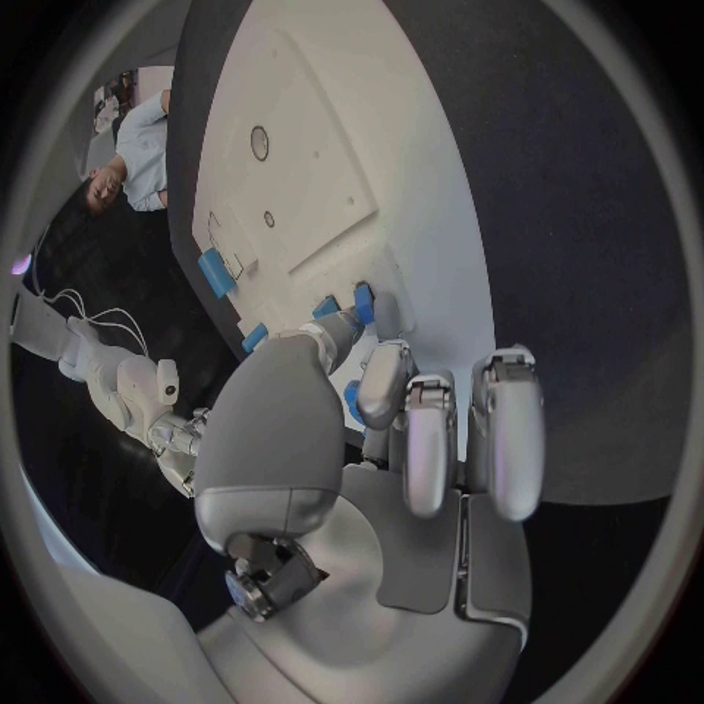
If you measured straight from pixel (399, 140) to the board @ (426, 178) with a ruler, what would you get?
2.1 centimetres
Compute the depth of pixel (399, 140) in camera coordinates.
7.6 centimetres
For this image, is pixel (263, 226) less than 11 centimetres away from the camera?
no
Checking: how far is pixel (401, 295) from pixel (433, 321)?
2.6 centimetres
